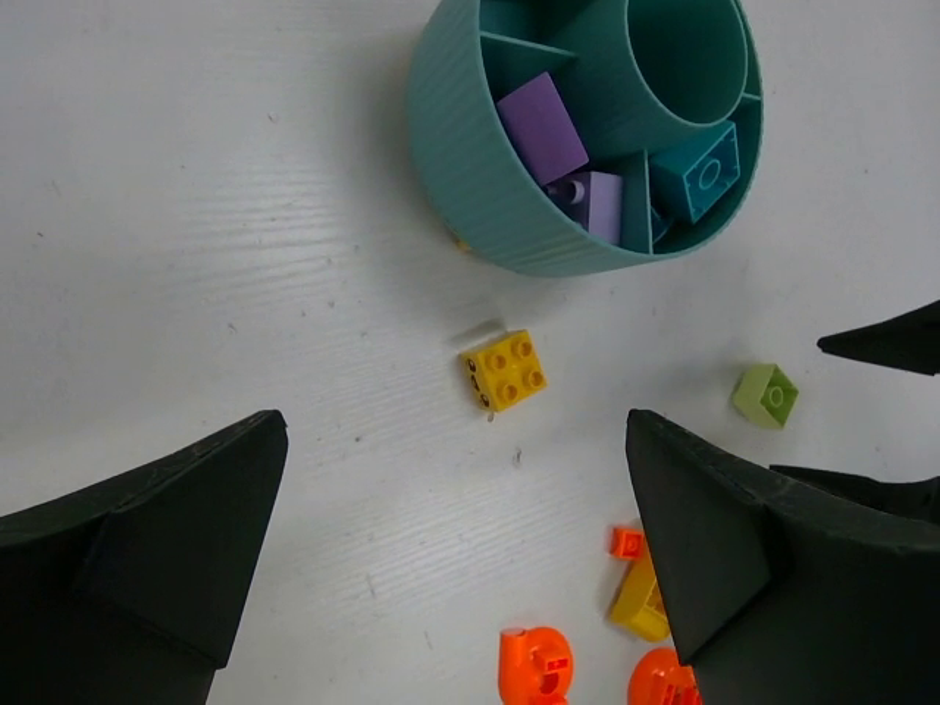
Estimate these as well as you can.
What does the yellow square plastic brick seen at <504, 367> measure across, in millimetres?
35 millimetres
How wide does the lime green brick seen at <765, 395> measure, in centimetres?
3.9 centimetres
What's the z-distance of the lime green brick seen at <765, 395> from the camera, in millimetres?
371 millimetres
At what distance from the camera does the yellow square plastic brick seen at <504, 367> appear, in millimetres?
277 millimetres
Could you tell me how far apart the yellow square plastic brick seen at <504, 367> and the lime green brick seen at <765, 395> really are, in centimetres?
20.0 centimetres
